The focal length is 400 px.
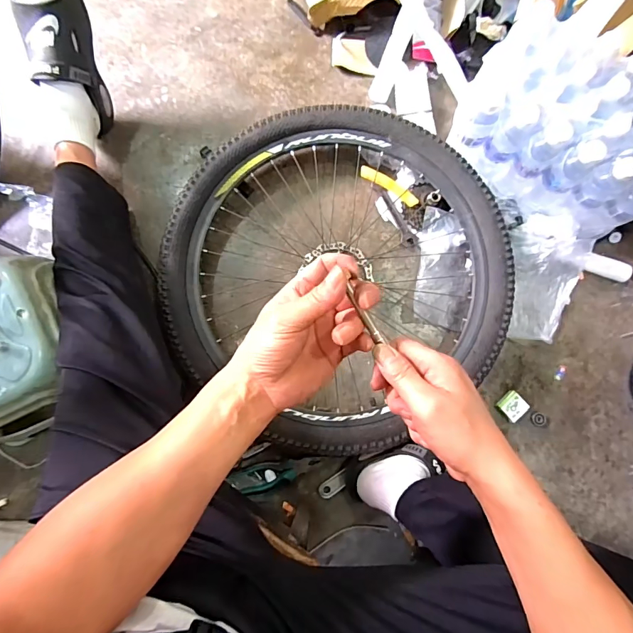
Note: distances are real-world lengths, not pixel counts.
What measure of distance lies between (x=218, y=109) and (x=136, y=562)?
0.853 m

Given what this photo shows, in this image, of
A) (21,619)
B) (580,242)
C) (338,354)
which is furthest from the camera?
(580,242)

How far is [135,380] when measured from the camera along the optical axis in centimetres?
52.1

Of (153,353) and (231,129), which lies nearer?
(153,353)

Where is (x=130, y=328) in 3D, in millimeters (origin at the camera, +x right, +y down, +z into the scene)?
(-271, 18, 581)

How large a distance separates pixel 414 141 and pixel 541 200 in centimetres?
29.4

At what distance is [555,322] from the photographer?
30.61 inches

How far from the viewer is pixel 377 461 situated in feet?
2.334

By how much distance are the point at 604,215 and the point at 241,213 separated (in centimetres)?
69.2

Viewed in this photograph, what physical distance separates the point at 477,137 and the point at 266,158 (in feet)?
1.275

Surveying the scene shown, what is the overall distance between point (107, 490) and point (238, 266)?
1.892 feet

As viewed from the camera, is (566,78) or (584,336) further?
(584,336)

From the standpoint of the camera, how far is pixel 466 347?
734 millimetres

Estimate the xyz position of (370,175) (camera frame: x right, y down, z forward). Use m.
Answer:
(0.107, -0.275, 0.782)

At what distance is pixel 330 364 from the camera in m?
0.364

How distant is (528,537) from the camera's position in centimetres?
27.4

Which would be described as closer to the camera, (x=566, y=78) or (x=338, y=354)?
(x=338, y=354)

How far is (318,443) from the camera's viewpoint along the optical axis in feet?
2.306

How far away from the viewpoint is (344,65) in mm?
872

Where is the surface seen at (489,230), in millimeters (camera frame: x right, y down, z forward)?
(325, -161, 745)

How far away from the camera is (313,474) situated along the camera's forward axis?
0.762 metres

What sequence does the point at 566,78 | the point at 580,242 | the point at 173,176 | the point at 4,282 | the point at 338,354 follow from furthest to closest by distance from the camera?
1. the point at 173,176
2. the point at 580,242
3. the point at 566,78
4. the point at 4,282
5. the point at 338,354

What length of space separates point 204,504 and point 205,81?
2.862 feet
